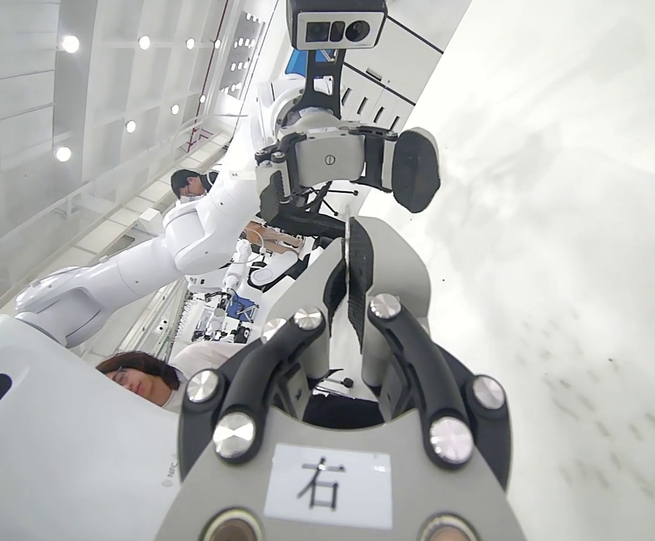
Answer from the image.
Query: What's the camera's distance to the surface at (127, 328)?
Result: About 4.790 m.
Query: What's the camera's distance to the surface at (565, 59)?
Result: About 0.231 m.
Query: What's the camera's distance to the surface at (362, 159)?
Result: About 0.230 m.
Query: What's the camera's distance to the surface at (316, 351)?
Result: About 0.087 m.
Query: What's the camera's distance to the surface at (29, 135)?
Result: About 2.708 m.
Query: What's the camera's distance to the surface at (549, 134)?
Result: About 0.230 m.
